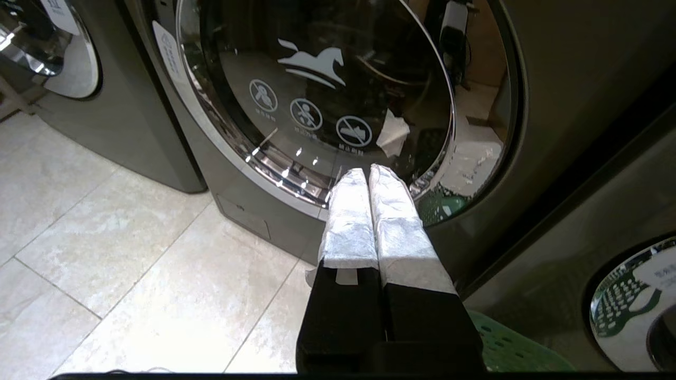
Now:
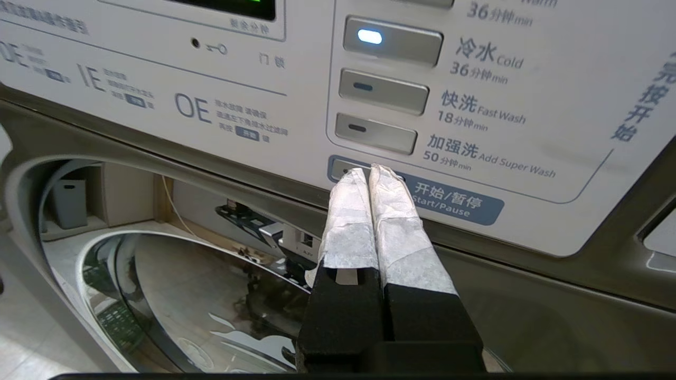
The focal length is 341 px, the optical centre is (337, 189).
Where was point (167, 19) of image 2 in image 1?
out of view
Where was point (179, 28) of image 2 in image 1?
out of view
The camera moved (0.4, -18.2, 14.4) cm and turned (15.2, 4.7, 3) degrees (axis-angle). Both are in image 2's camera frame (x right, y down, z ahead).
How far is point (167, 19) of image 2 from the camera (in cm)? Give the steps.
In image 1: out of view, so can't triangulate
Depth by eye ~ 15.7 cm
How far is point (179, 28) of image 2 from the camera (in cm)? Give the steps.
In image 1: out of view, so can't triangulate
Depth by eye ~ 15.8 cm
